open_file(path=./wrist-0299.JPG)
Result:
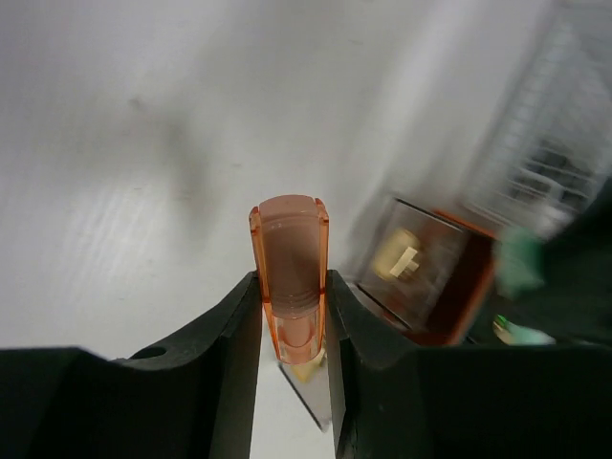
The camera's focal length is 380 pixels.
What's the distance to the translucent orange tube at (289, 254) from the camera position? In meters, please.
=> 0.127
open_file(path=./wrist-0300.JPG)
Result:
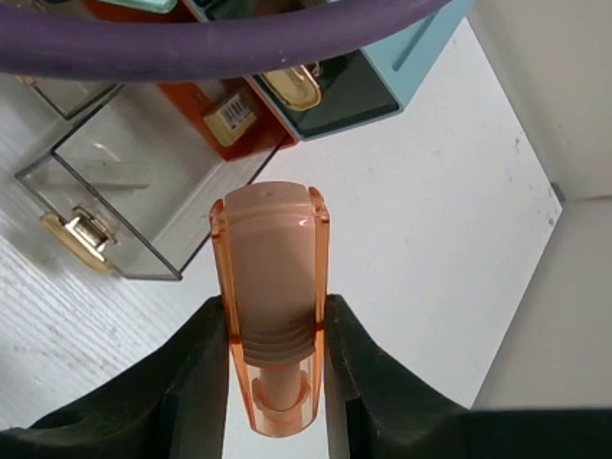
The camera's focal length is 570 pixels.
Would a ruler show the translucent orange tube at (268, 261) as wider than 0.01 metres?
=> Yes.
